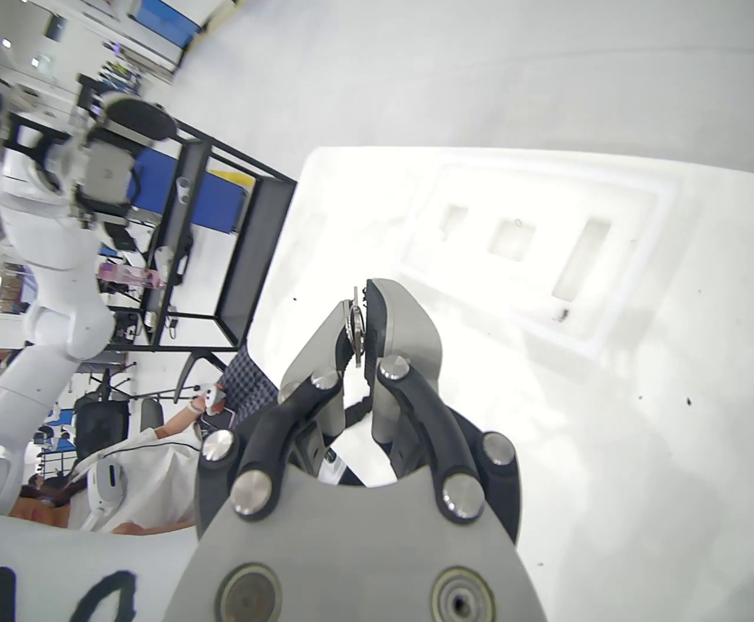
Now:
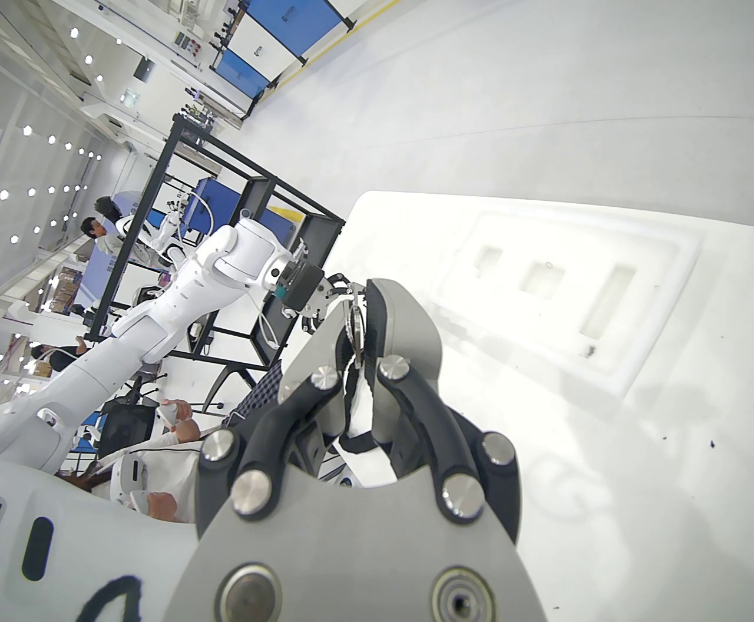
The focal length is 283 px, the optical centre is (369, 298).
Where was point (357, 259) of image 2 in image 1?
[316, 227]
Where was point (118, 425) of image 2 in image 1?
[95, 419]
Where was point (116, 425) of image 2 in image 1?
[94, 419]
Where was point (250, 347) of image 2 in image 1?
[215, 328]
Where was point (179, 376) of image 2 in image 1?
[148, 363]
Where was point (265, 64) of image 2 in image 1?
[190, 8]
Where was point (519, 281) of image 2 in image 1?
[488, 242]
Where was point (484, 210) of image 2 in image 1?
[446, 163]
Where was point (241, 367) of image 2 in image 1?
[207, 351]
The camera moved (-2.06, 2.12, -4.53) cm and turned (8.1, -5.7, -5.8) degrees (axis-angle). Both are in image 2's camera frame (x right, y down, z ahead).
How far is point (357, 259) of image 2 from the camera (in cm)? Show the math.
In image 1: (316, 227)
Lens distortion: small
Corrected for the turn = (316, 227) rotated by (-8.1, 5.7, 5.8) degrees = (351, 266)
Shift in y = 266 − 259 = 7 px, too small to triangulate
Estimated depth ≈ 75.9 cm
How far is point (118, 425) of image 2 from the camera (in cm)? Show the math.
In image 1: (95, 419)
Lens distortion: too large to triangulate
Estimated depth ≈ 213.1 cm
